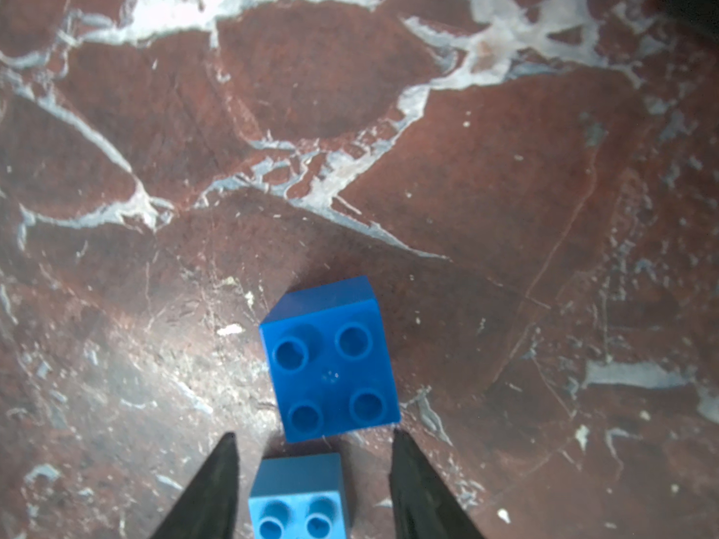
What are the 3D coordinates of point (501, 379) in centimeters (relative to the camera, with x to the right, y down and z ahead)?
(5.1, 3.7, 13.1)

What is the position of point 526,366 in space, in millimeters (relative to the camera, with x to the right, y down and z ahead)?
(59, 33, 130)

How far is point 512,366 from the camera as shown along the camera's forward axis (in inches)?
5.13

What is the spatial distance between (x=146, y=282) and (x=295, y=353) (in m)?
0.074

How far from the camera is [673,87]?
12.1 cm

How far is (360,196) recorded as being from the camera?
120mm

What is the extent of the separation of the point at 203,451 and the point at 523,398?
4.95 inches

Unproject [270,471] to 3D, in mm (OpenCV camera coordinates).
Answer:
(-35, 72, 124)

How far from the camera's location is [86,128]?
110 mm

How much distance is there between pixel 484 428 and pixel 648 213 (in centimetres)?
8.9

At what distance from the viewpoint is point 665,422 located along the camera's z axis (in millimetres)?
136

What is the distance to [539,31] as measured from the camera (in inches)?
4.58

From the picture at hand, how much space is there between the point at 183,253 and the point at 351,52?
3.61 inches

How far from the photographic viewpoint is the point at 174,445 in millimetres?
127

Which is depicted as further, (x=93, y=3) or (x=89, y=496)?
(x=89, y=496)

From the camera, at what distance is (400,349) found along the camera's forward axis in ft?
0.418

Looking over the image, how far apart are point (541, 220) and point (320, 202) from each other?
7.7 centimetres

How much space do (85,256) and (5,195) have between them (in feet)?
0.131

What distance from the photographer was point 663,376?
0.133 meters
